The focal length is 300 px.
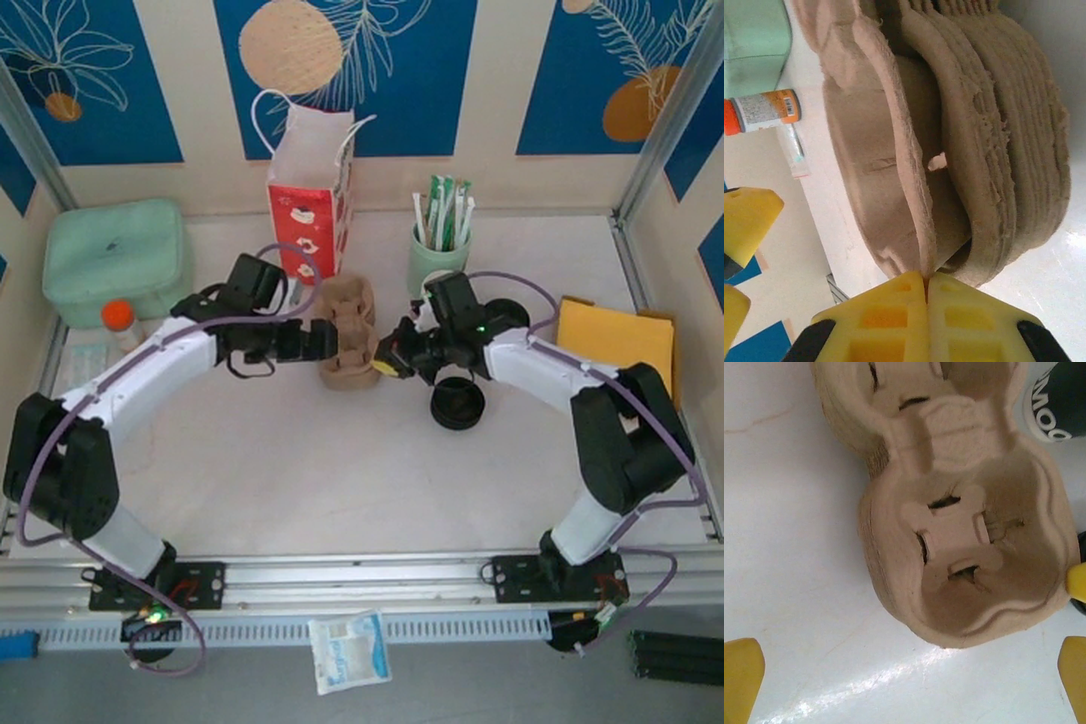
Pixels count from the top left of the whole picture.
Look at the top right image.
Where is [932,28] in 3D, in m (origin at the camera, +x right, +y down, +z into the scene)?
(0.008, -0.044, 0.085)

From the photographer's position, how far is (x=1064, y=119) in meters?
0.106

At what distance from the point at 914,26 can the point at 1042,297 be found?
183 mm

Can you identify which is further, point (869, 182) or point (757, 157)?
point (757, 157)

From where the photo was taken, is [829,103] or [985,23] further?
[829,103]

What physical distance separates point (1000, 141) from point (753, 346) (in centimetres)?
76.6

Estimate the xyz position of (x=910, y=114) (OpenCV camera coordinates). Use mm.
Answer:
(1, -18, 81)

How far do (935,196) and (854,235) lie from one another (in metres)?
0.399

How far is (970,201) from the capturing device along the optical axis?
0.091m

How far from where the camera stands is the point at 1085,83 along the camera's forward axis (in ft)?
0.423

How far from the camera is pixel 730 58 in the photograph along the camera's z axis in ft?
1.308

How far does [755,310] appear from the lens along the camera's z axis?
0.656 meters

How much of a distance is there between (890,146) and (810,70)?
28.0 cm

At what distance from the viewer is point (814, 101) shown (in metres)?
0.421

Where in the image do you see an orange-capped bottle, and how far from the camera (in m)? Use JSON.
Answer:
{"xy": [758, 111], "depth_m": 0.444}

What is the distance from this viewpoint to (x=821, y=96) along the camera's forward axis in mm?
390

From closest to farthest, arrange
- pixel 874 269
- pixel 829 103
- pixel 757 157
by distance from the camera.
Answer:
pixel 829 103 < pixel 874 269 < pixel 757 157

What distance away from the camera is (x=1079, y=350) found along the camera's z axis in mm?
179
